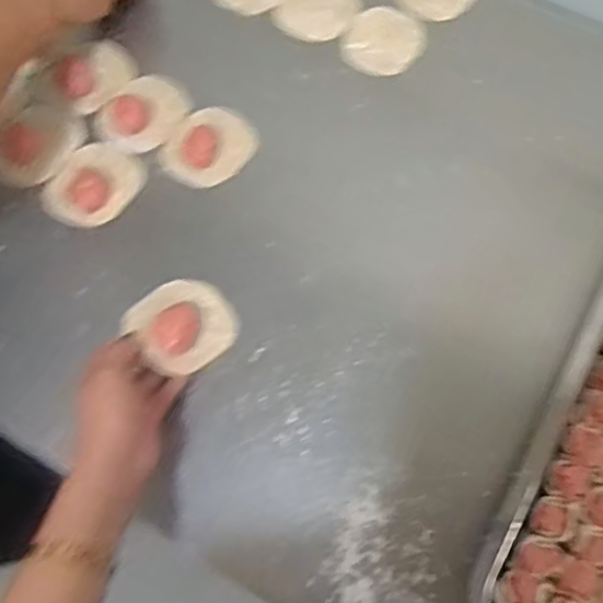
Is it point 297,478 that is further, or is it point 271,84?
point 271,84

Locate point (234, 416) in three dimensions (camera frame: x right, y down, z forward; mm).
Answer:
(-48, 90, 582)

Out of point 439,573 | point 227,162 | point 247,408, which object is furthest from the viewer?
point 227,162

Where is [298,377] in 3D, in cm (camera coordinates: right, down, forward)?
(0.2, 6.1, 58.1)

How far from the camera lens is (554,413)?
0.493 metres

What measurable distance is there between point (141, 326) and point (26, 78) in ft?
0.976

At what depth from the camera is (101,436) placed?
1.648 feet

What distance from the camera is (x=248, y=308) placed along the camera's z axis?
60.4cm

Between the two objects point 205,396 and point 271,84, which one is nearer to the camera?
point 205,396

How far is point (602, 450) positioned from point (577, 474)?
0.026m

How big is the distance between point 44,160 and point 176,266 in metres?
0.175

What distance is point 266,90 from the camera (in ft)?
2.152

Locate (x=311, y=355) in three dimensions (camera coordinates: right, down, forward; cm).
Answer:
(1.3, 4.3, 58.4)

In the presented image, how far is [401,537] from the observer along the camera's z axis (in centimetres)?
52.9

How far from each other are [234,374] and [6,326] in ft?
0.672

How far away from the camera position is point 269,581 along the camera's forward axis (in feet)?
1.781

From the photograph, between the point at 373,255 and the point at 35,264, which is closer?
the point at 373,255

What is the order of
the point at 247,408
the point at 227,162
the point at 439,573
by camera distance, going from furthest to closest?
1. the point at 227,162
2. the point at 247,408
3. the point at 439,573

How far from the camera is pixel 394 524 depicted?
533 millimetres

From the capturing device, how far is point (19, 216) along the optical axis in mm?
675

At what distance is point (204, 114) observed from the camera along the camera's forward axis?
66.2 cm

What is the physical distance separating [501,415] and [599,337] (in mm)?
99

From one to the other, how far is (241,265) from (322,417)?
154mm
